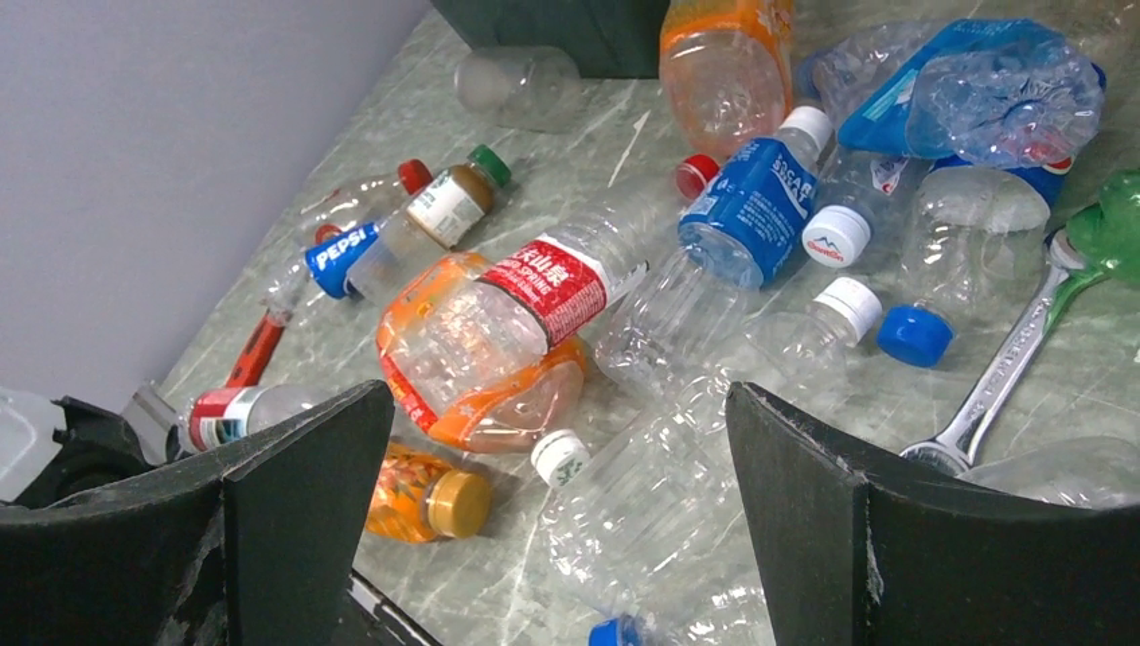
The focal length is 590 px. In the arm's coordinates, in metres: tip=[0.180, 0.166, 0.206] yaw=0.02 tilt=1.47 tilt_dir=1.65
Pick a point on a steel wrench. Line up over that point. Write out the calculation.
Steel wrench: pixel (1002, 377)
Going straight down, the gripper lands at: (760, 549)
Gap right in the image ≈ 0.127 m
Gap up in the image ≈ 0.064 m
Image right, in the arm's axes = (cos(yaw), sin(yaw)) = (cos(0.02), sin(0.02)) = (1.000, 0.020)
Image up, in the arm's axes = (-sin(yaw), cos(yaw)) = (-0.020, 1.000)
Move = gap right · image right + gap up · image up = 0.127 · (1.000, 0.020) + 0.064 · (-0.020, 1.000) = (0.126, 0.067) m
Goal = tip + move = (0.180, 0.166) + (0.126, 0.067) = (0.306, 0.233) m
Distance to move = √(0.126² + 0.067²) = 0.143 m
Lined up before the move (within 0.02 m)? 0.143 ≥ 0.02, so no
